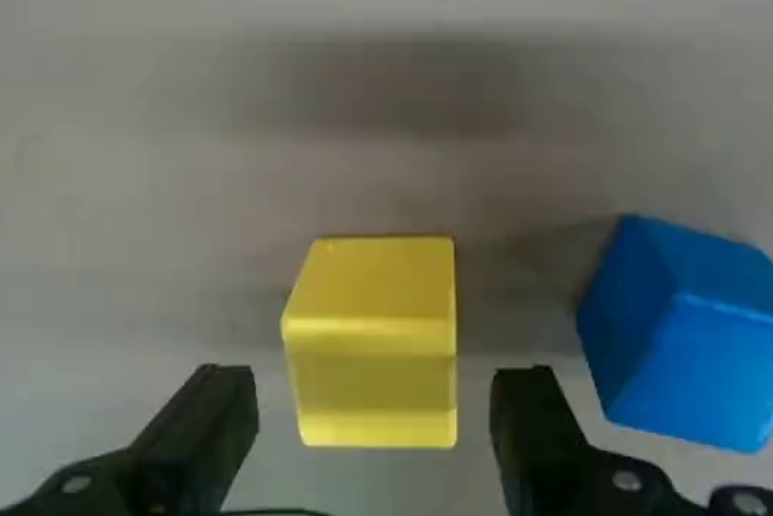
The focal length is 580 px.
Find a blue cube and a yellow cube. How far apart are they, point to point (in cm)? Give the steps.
Blue cube: at (700, 336), depth: about 15.3 cm
Yellow cube: at (378, 345), depth: about 15.6 cm
Gap in the image plane: about 8.6 cm
Depth gap = 15.6 - 15.3 = 0.3 cm
Straight-line distance = sqrt(gap in the image plane^2 + depth gap^2) = sqrt(8.6^2 + 0.3^2) = 8.6 cm
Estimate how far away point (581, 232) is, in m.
0.20
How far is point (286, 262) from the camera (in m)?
0.21
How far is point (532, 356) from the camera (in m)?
0.22
